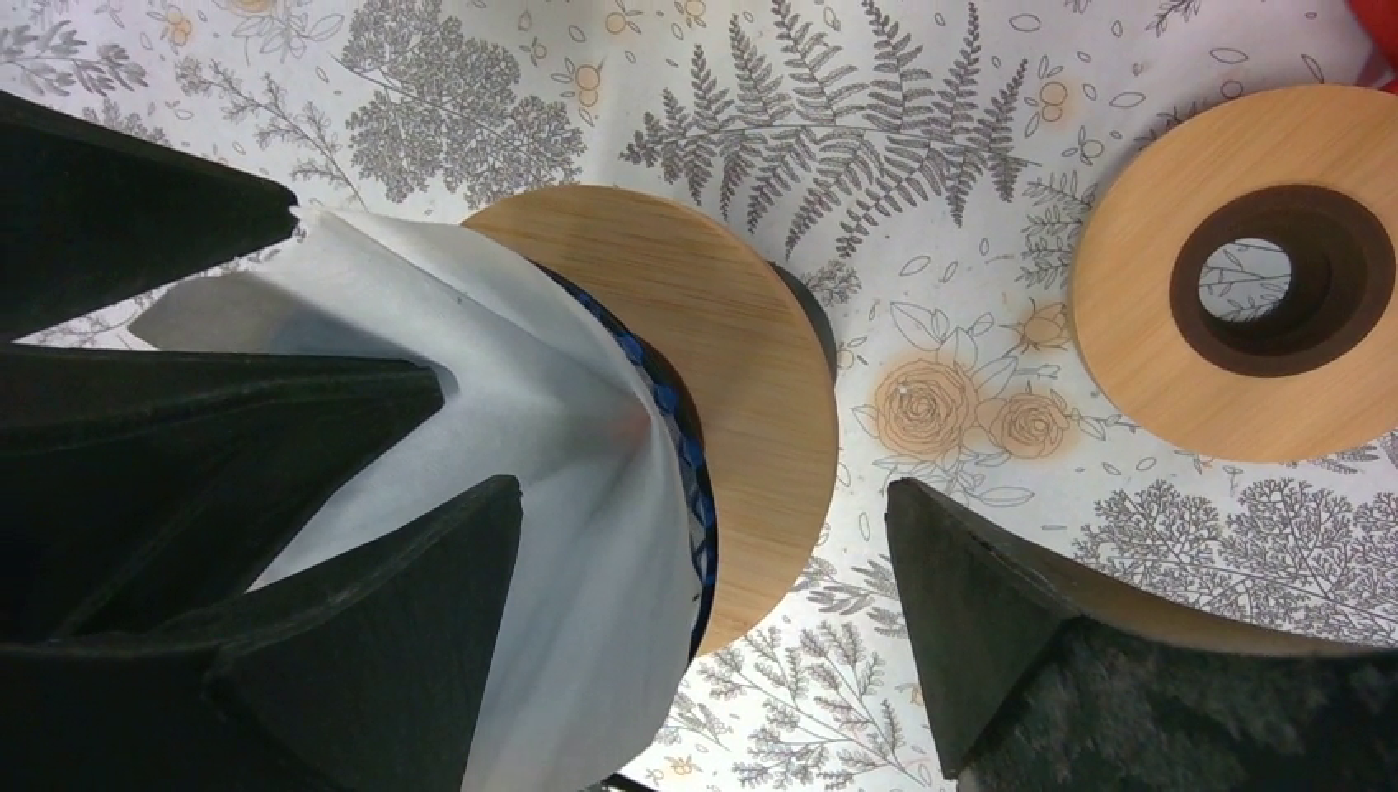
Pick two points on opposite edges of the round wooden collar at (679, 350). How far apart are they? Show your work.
Actual span ≈ 9.9 cm
Edge pixels: (588, 187), (801, 568)
Span in the image = √((801 - 588)² + (568 - 187)²) = 436 px
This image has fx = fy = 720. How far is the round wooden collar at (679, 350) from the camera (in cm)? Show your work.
Distance = focal length × actual span / span in the image = 720 × 9.9 / 436 = 16.3 cm
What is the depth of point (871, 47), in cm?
26.7
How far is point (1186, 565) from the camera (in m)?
0.276
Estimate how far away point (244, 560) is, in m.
0.125
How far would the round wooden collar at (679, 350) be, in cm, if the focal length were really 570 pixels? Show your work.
Distance = focal length × actual span / span in the image = 570 × 9.9 / 436 = 12.9 cm
